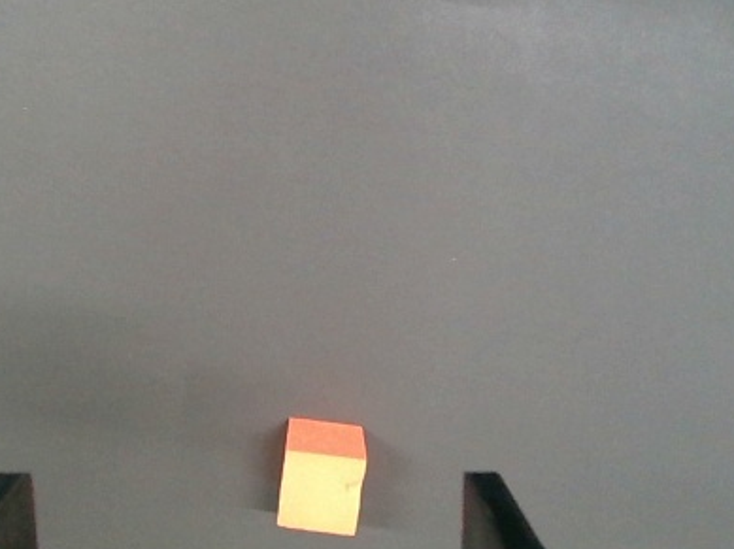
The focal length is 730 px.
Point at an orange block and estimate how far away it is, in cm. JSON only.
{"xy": [325, 453], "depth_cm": 53.9}
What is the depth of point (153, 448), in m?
0.60
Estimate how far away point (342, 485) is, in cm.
53.8
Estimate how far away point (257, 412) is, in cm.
59.5
